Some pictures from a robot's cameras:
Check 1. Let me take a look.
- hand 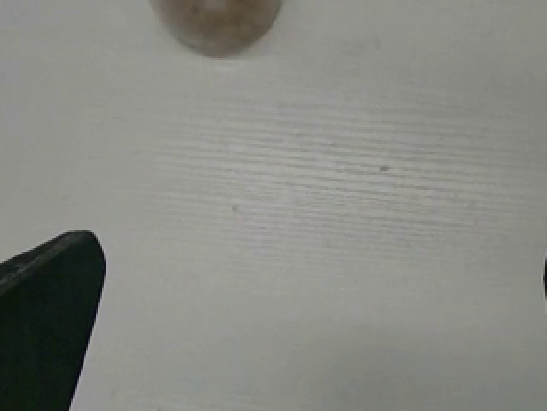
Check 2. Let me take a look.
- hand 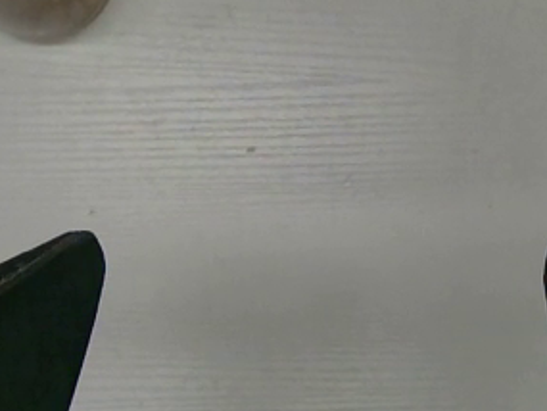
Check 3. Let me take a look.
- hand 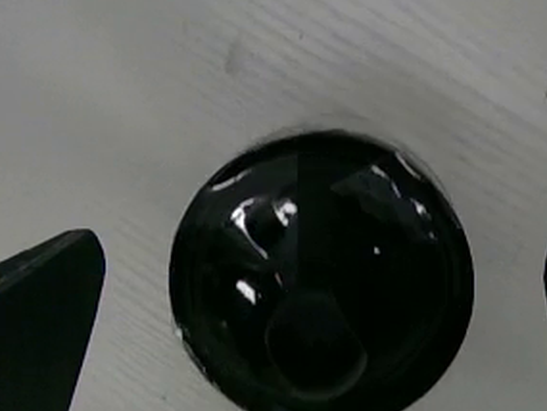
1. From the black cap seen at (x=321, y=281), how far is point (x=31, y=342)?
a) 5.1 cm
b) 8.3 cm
a
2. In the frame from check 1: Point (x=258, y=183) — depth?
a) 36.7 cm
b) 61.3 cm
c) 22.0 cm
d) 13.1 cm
a
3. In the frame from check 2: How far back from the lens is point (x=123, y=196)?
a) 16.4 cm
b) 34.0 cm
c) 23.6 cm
b
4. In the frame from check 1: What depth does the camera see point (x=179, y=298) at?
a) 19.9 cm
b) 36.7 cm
b
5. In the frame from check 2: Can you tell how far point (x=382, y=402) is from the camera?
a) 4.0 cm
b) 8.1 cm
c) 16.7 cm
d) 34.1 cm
d
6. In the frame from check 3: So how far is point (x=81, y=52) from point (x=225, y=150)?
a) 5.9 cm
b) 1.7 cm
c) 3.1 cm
a
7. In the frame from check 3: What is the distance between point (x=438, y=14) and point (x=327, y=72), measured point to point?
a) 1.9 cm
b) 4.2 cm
b
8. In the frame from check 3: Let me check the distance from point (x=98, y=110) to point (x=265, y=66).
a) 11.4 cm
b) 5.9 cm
b
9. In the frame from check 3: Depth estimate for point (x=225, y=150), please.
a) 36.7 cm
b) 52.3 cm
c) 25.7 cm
c
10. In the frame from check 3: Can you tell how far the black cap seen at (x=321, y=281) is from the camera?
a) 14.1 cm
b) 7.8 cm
a
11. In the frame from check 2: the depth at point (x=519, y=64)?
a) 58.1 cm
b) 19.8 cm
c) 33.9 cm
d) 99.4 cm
c
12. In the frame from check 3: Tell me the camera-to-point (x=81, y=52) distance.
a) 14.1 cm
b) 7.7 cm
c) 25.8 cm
c
